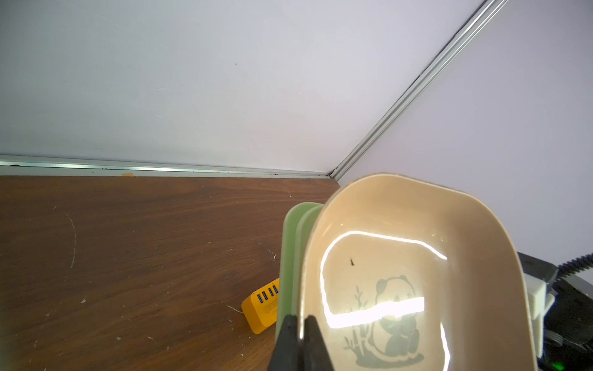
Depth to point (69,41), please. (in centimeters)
About 21.2 centimeters
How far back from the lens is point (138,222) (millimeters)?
About 297 millimeters
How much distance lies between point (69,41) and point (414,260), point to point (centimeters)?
About 37.2 centimeters
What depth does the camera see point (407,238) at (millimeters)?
About 144 millimeters
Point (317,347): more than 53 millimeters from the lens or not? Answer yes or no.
Yes
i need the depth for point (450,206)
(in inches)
About 5.0 inches
